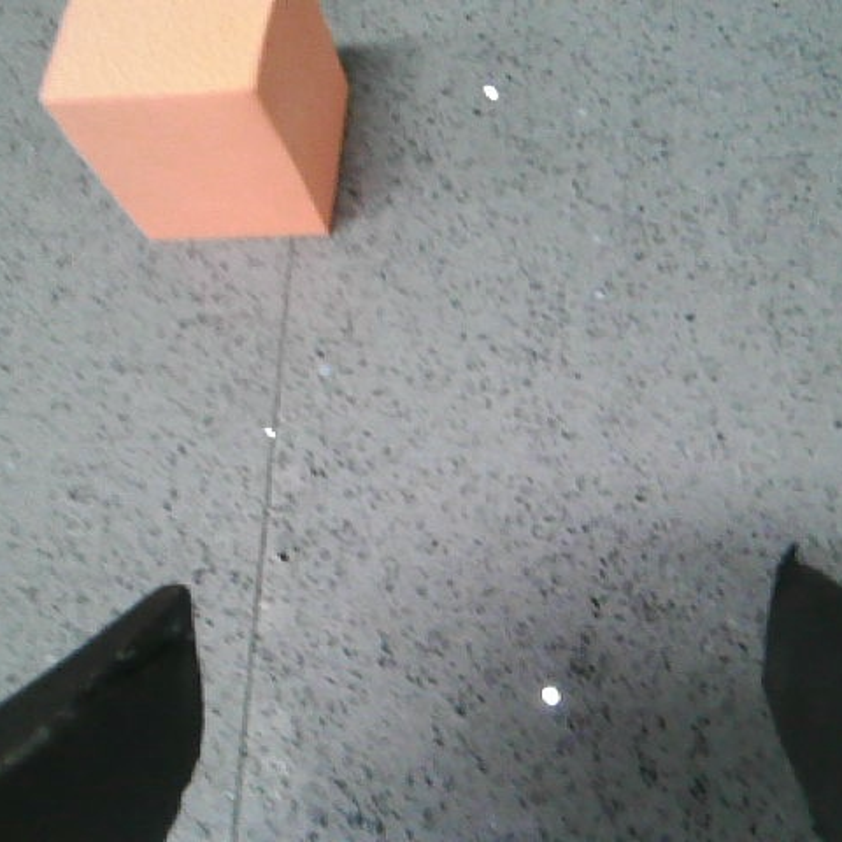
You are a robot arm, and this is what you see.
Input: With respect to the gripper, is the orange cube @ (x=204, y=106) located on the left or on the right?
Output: left
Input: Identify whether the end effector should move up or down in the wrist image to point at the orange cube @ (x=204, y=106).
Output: up
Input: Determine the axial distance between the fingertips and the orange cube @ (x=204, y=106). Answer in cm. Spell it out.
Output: fourteen centimetres
